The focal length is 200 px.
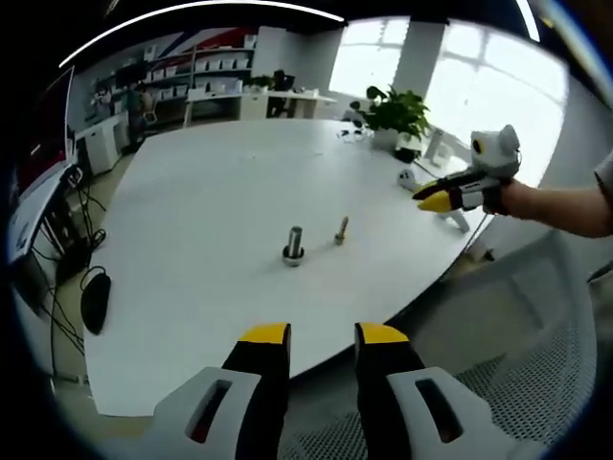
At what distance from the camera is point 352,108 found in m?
0.899

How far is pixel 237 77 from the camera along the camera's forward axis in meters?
3.530

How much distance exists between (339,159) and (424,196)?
49.2cm

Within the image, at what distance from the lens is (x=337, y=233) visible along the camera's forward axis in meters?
0.383

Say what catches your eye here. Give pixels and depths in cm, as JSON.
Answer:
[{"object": "table", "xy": [211, 192], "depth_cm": 43.9}, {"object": "threaded stud", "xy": [293, 245], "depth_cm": 30.8}]

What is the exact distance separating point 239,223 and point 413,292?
354mm

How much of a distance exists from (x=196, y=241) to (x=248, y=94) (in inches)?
113.55

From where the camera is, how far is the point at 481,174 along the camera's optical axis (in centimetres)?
22.5

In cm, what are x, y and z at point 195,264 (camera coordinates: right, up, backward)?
(-20.5, -5.2, -29.0)

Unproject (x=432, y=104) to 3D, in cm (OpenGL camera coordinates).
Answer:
(154.3, 175.5, -204.5)

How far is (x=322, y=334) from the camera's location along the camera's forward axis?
0.254 m

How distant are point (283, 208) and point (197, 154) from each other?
0.438 meters

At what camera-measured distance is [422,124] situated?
2.801 ft

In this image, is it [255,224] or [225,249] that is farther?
[255,224]

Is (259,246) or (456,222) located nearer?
(259,246)

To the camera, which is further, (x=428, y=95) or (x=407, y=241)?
(x=428, y=95)

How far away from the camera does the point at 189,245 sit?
12.35 inches

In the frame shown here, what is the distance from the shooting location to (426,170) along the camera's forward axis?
893 millimetres
